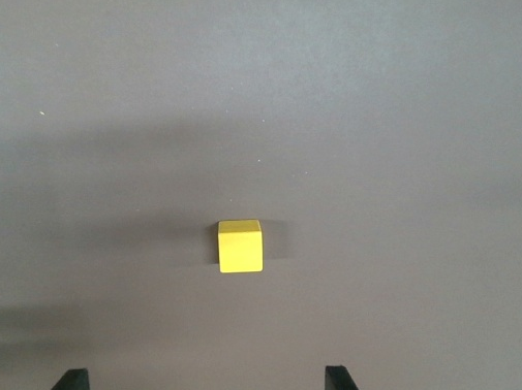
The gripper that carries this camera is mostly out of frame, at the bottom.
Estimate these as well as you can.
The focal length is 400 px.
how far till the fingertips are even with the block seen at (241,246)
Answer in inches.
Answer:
12.0 inches
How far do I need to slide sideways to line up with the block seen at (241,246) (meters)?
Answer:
right by 0.022 meters
